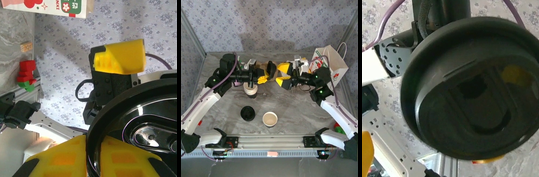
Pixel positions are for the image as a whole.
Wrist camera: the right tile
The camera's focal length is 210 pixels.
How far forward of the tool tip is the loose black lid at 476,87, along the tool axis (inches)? About 0.5 in.
